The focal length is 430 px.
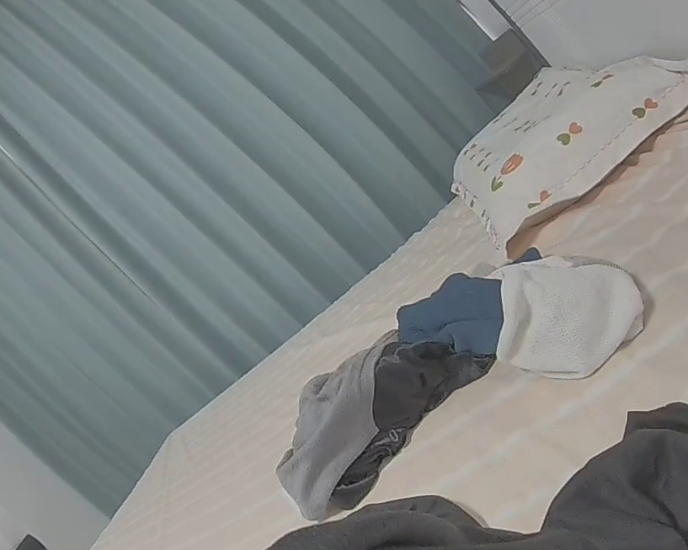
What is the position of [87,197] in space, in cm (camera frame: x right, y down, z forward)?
(-112.0, -37.8, 172.9)

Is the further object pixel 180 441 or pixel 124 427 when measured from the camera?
pixel 124 427

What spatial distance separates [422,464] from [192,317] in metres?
1.600

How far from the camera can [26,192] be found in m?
1.736

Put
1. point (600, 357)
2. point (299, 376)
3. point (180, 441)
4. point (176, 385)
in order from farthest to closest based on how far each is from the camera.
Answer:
point (176, 385) > point (180, 441) > point (299, 376) > point (600, 357)

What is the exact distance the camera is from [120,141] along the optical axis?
5.410 ft

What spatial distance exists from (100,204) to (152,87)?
1.849 feet

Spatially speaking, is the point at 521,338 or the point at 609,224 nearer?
the point at 521,338

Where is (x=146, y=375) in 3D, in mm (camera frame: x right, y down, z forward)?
(-988, 492, 1996)

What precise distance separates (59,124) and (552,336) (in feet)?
6.610

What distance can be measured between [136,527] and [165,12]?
180.5 centimetres

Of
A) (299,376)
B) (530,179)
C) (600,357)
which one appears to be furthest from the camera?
(299,376)

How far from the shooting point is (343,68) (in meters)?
1.537

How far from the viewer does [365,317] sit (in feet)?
3.511

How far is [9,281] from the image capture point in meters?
1.895

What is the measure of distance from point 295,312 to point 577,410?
4.975 ft

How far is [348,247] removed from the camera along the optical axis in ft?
5.663

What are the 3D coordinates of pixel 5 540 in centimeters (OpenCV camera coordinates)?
(-213.4, 167.1, 191.9)

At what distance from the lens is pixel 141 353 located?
195.7 centimetres

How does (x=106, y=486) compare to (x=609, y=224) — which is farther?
(x=106, y=486)

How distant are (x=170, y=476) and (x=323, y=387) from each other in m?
0.899

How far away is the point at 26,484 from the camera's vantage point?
2.105 metres

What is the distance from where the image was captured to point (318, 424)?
21.36 inches
